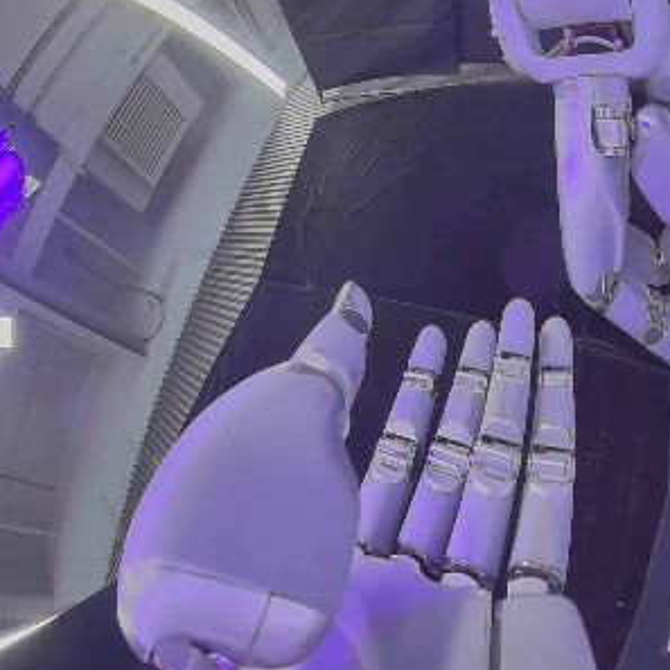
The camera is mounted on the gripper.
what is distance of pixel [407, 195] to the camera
About 0.926 m
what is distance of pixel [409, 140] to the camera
About 0.998 m
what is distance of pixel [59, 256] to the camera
About 1.384 m
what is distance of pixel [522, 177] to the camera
About 0.745 m
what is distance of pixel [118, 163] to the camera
About 1.522 m
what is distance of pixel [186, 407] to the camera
About 1.210 m
